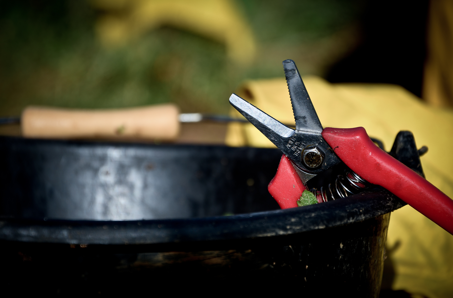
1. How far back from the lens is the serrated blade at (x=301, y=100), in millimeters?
223mm.
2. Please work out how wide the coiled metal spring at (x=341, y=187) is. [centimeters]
1.2cm.
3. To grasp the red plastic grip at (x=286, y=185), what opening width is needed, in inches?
0.8in.
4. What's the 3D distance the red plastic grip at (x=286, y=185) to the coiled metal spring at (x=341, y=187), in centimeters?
3.0cm.
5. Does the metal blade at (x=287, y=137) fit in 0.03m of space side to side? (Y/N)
Y.
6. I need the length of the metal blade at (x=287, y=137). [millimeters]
68mm.
